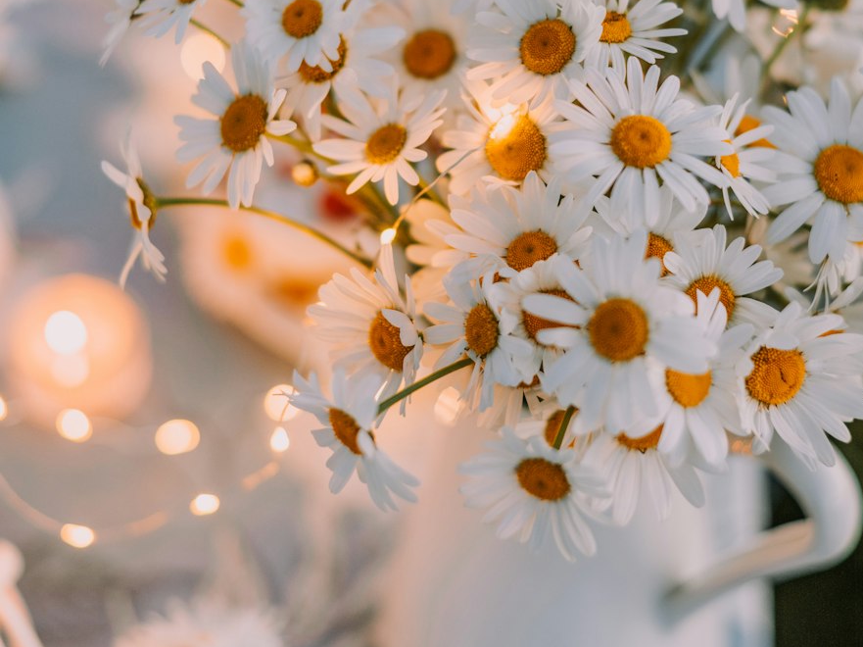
Report the depth value at the white daisy at [844, 174].
~0.397 m
Estimate depth: the pitcher handle at [791, 539].
~0.486 m
Quick one: how much further out is the white enamel pitcher at [583, 622] than pixel [572, 314]?
~0.136 m
From the camera, how far is pixel [503, 231]?
~0.391 m
distance camera pixel [251, 95]
~0.413 m
How far from the camera would you say pixel [70, 593] is?
~0.599 m
